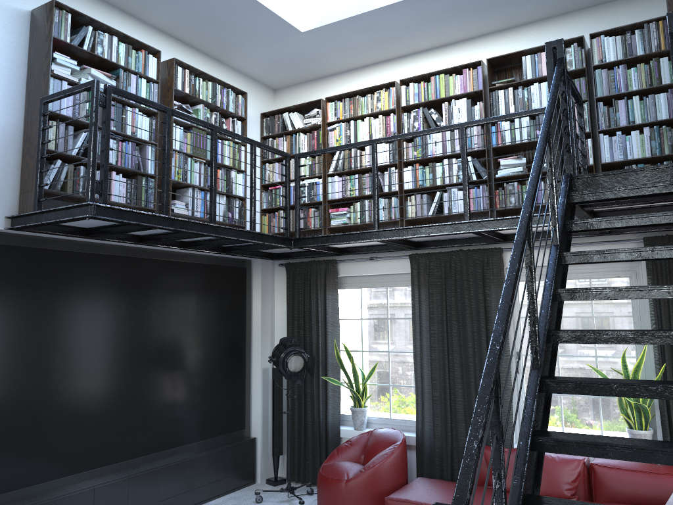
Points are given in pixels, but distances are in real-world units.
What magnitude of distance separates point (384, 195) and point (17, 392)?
144 inches

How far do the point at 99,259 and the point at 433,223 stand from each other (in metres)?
3.14

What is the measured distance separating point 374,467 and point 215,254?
2.59 metres

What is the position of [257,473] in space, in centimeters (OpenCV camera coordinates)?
(-86, 265, 633)

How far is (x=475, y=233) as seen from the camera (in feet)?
15.9

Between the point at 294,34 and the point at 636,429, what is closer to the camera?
the point at 636,429

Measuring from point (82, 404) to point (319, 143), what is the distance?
345cm

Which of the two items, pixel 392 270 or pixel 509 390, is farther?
pixel 392 270

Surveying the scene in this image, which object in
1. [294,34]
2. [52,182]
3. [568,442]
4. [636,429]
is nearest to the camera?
[568,442]

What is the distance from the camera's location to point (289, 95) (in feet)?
23.1

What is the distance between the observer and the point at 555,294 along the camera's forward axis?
8.42ft

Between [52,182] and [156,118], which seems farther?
[156,118]

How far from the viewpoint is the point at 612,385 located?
2.08m

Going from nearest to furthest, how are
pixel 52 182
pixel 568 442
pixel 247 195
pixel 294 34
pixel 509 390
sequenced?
pixel 568 442 < pixel 52 182 < pixel 509 390 < pixel 294 34 < pixel 247 195

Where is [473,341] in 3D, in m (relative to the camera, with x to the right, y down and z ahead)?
(1.27, 1.05, 5.41)

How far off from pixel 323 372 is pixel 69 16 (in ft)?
13.3

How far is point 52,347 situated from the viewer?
4.53m

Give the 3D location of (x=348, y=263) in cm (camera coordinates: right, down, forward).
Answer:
(13, 37, 634)

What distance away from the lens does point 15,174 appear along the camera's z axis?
428 cm

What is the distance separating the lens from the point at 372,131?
605 centimetres

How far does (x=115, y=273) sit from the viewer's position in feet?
16.7

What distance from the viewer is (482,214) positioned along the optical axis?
5442 mm

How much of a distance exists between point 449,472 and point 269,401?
85.5 inches
